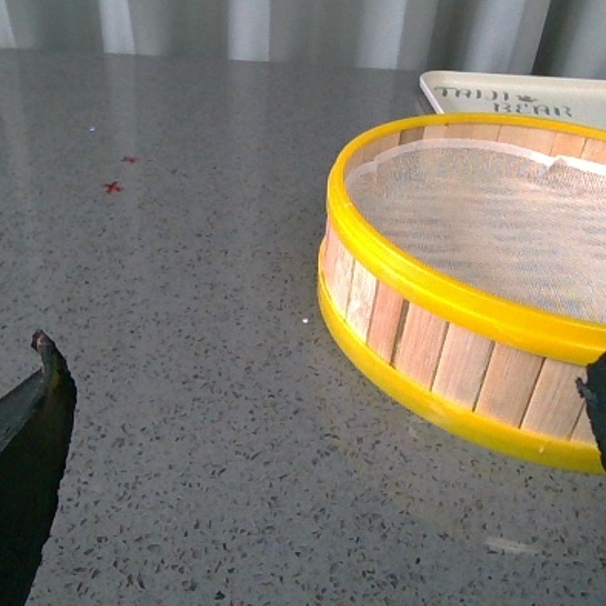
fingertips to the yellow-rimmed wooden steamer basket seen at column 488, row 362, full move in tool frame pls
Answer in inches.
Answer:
2.9 inches to the right, then 3.2 inches down, then 4.0 inches forward
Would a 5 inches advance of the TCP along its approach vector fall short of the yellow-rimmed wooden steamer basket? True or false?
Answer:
False
